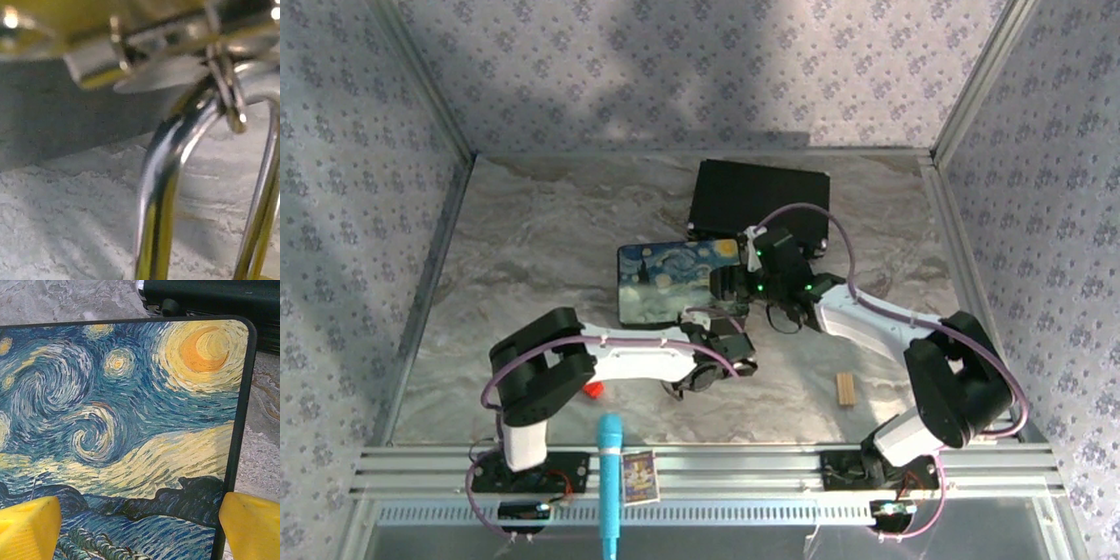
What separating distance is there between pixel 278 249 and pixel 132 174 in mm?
43

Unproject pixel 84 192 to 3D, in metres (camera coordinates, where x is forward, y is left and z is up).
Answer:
(0.122, 0.016, -0.015)

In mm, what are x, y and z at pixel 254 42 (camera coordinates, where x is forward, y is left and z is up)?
(54, -15, 13)

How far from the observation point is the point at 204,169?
10.5cm

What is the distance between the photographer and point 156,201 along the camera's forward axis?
5.7 cm

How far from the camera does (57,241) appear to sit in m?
0.126

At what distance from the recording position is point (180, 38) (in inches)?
2.02

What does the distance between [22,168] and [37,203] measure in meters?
0.012

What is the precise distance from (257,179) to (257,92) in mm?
40

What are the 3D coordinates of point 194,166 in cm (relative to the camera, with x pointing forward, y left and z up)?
(10.6, -1.4, -0.7)

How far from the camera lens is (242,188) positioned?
100 mm

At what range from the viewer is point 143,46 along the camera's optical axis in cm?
5.2

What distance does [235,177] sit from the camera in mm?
101

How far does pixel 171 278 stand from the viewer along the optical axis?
0.355 feet

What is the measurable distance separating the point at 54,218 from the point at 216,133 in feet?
0.185

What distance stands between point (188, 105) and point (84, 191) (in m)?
0.071

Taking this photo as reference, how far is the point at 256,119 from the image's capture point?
0.098 meters

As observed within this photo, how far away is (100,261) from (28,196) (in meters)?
0.031
